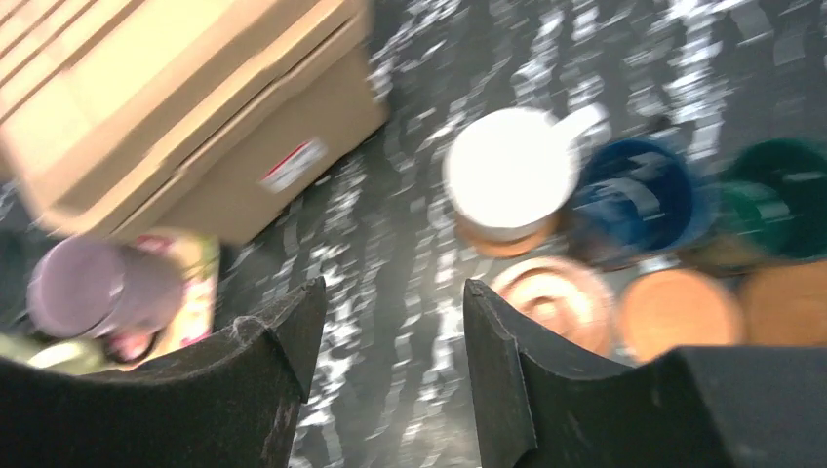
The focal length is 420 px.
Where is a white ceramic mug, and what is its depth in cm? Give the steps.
Location: (512, 160)
Opposite edges: (458, 135), (574, 185)
Size in pixels = sqrt((574 - 458)^2 + (185 - 135)^2) = 126 px
Real size: about 9.1 cm
Depth = focal length * real size / size in pixels = 420 * 9.1 / 126 = 30.3 cm
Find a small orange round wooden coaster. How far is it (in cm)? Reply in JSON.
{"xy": [494, 249], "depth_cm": 38.5}
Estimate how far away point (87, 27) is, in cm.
23.6
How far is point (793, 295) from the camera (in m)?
0.338
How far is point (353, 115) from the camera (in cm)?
37.4
